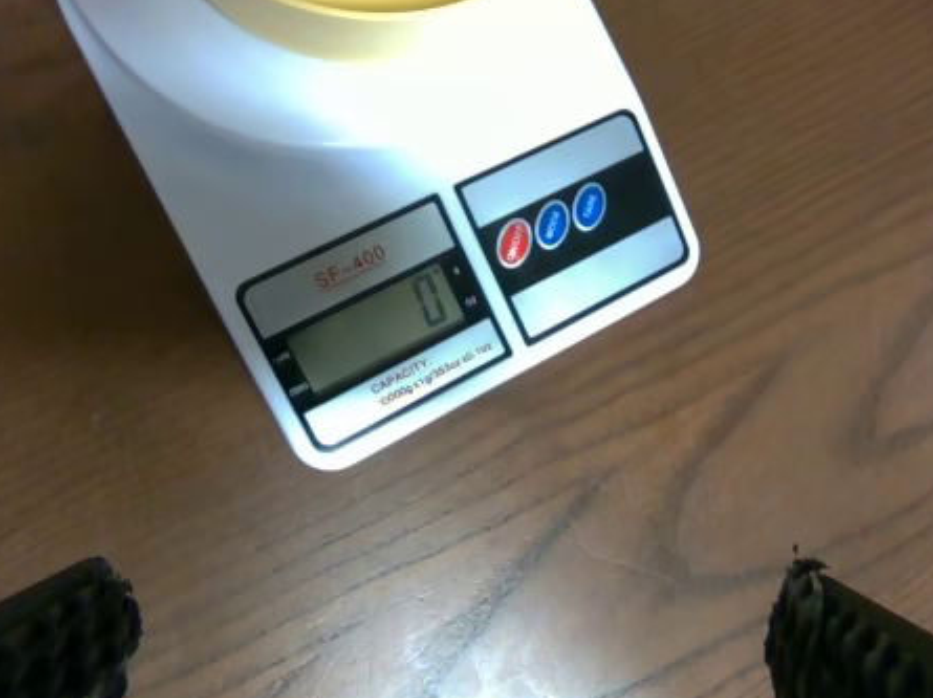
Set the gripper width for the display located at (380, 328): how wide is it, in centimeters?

Maybe 1.9 centimeters.

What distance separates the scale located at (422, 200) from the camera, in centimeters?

Depth: 20.7 centimeters.

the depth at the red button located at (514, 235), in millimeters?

The red button located at (514, 235) sits about 216 millimeters away.

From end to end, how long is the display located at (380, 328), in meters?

My estimate is 0.051 meters.

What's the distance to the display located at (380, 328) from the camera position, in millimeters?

206 millimeters.

